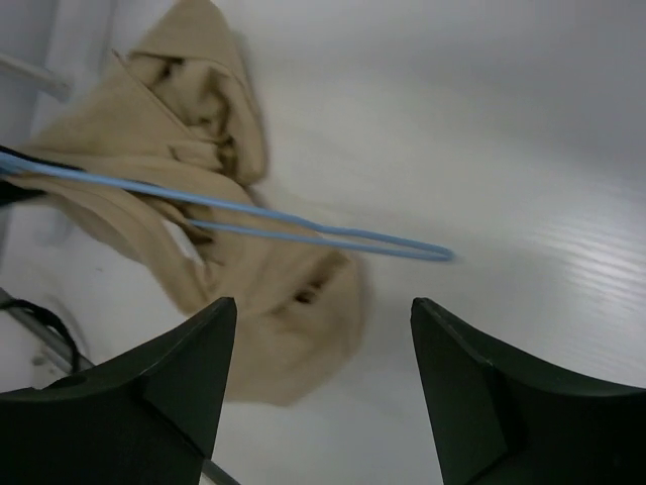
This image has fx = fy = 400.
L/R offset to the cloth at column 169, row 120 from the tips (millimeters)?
left 123

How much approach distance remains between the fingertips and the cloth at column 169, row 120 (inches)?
7.9

